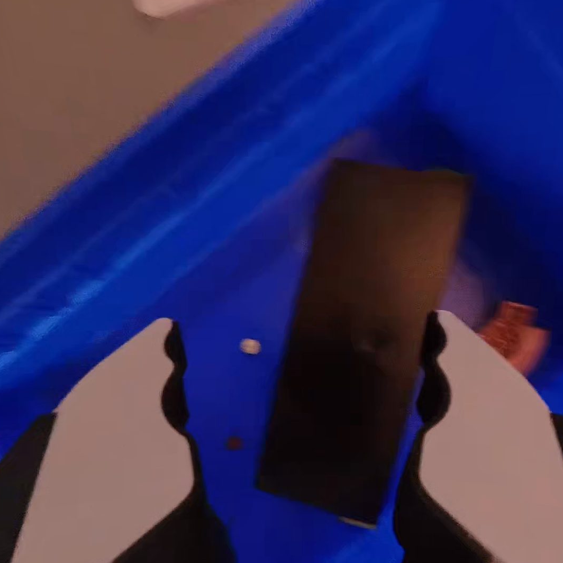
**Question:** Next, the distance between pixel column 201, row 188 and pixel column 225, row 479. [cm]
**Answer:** About 15.4 cm

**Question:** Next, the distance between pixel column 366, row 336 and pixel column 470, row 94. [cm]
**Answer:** About 12.7 cm

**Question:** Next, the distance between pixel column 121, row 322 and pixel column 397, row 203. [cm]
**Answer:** About 16.3 cm

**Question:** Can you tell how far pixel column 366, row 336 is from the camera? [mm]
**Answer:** About 225 mm

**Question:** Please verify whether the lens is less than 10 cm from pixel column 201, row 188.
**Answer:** No

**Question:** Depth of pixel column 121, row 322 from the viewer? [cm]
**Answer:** About 23.9 cm

